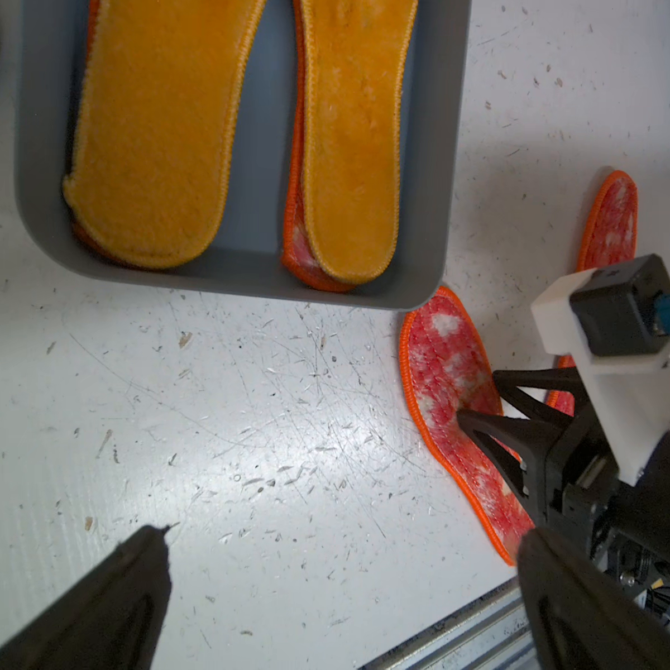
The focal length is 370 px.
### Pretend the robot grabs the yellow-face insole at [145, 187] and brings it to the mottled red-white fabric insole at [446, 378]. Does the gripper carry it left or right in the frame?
right

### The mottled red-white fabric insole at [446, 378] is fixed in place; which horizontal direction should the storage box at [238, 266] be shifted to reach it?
right

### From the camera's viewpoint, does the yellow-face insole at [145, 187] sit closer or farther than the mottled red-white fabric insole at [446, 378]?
closer

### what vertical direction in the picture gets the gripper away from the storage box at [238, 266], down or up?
down

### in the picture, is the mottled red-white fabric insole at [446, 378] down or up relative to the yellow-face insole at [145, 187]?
down

